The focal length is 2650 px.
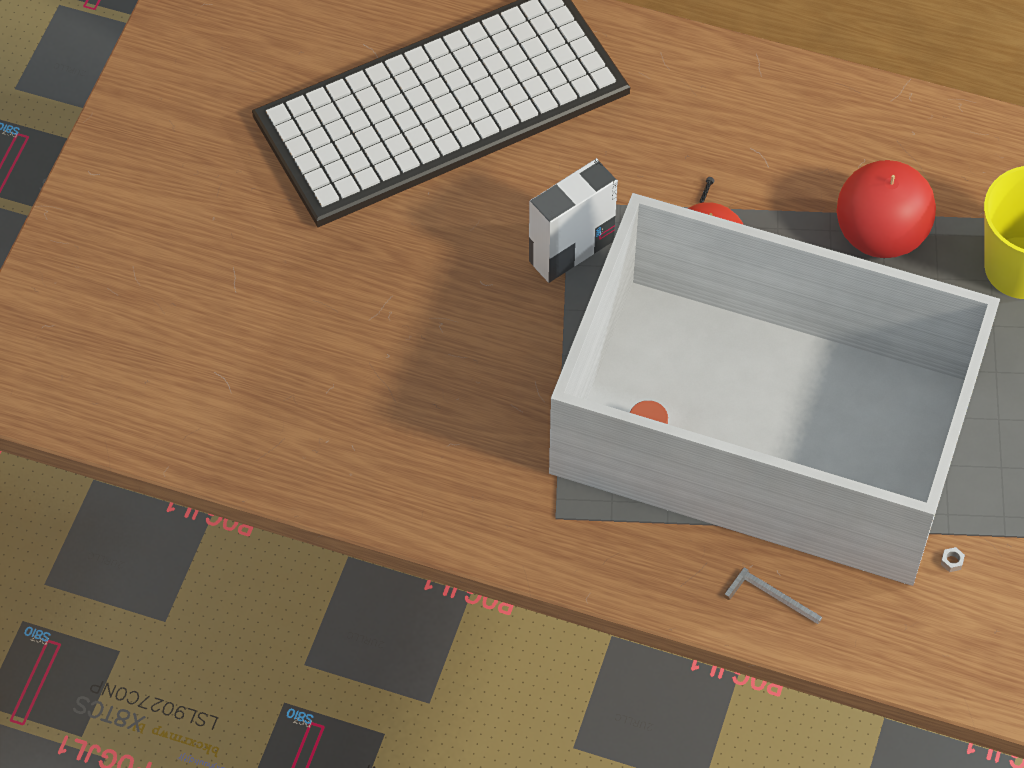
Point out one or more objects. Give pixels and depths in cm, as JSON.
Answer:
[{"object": "box", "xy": [572, 220], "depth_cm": 215.4}, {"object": "nut", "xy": [952, 553], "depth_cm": 208.0}]

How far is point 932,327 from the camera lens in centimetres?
211.1

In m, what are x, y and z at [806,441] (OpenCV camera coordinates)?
(0.236, 0.046, 2.130)

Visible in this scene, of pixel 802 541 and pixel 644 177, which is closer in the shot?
pixel 802 541

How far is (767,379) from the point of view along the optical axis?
2159mm

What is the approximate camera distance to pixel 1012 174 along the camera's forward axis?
2.164 m

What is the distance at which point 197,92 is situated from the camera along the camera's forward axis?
2.313 m

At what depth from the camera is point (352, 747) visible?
274.9 cm

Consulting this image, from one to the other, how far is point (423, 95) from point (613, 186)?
8.88 inches

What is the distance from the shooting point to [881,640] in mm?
2048

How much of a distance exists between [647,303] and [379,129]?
0.925 ft

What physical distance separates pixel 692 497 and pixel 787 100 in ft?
1.387

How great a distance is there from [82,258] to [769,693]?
0.942 meters

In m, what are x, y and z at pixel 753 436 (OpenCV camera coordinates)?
(0.194, 0.042, 2.133)

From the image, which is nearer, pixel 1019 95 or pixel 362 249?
pixel 362 249

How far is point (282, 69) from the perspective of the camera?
232.5cm

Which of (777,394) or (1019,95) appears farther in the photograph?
(1019,95)

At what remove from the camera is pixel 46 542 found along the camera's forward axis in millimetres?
2869
